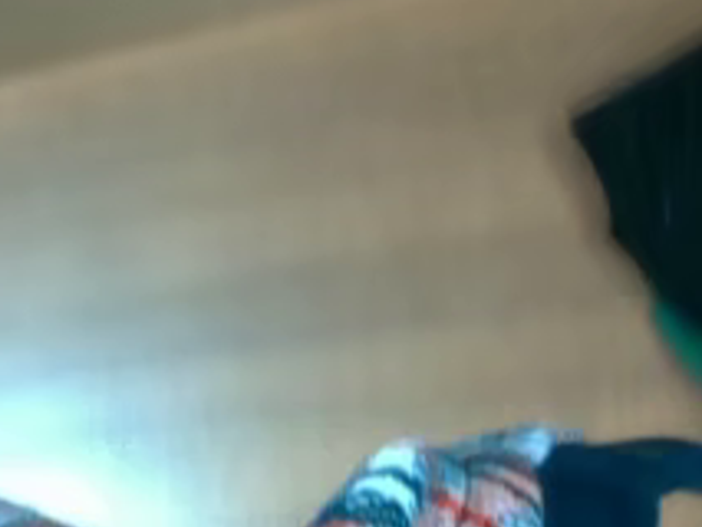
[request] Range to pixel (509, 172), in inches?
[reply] 23.9 in
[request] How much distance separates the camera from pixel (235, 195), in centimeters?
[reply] 65.5 cm
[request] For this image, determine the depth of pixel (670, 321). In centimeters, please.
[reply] 54.7 cm
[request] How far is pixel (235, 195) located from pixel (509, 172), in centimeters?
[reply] 16.7 cm
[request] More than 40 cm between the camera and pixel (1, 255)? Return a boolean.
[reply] true
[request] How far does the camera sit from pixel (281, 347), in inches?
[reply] 24.0 in
